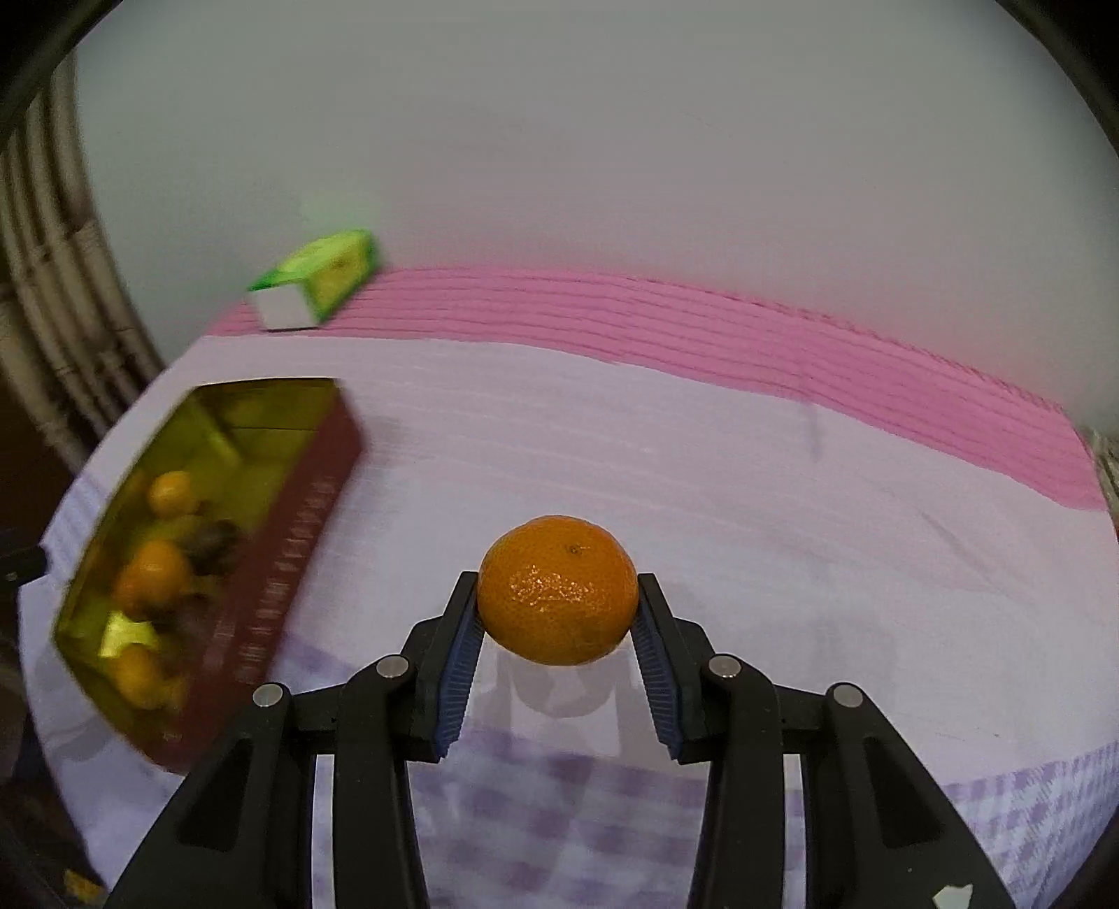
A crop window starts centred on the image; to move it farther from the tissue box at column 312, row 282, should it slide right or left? Right.
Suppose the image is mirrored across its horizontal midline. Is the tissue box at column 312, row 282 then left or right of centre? Left.
